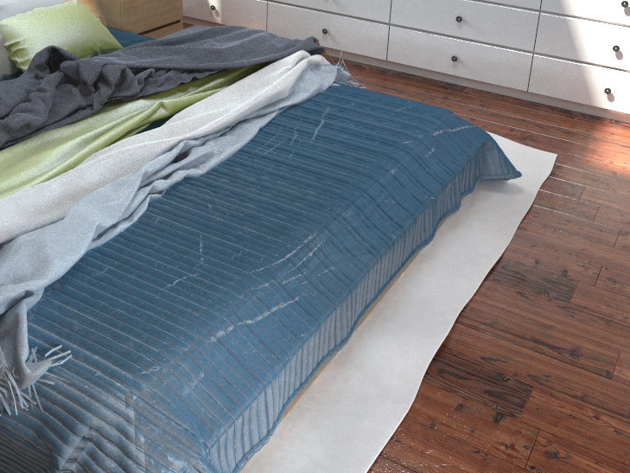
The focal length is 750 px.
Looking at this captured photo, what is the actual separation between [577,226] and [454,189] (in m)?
0.49

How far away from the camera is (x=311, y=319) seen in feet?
6.12

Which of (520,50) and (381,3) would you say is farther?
(381,3)

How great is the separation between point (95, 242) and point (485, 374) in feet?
3.45

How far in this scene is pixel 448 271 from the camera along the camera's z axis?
2.41 metres

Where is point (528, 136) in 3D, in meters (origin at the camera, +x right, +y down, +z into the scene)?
(0.96, -0.45, 3.35)

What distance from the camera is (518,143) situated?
10.8ft

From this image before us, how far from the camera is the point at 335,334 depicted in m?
1.98

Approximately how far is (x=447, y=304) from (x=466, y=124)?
2.68 ft

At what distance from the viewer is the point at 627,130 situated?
3454mm

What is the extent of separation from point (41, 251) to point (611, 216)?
1.98m

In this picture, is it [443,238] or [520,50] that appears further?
[520,50]

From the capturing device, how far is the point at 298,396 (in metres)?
1.92

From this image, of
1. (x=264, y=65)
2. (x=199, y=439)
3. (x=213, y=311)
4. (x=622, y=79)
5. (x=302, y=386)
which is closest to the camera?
(x=199, y=439)

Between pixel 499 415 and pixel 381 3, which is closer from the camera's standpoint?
pixel 499 415

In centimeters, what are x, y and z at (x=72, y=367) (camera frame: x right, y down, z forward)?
(-48, 25, 159)

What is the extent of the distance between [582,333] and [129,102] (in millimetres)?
1599

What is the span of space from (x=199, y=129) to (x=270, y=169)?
10.2 inches

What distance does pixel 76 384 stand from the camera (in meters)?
1.57

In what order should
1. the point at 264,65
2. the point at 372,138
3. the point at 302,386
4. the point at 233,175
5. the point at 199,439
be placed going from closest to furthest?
the point at 199,439
the point at 302,386
the point at 233,175
the point at 372,138
the point at 264,65

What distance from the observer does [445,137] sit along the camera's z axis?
2.67 metres

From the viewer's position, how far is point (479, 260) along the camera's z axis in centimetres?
246

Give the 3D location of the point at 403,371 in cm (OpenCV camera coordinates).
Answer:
(23, 34, 203)
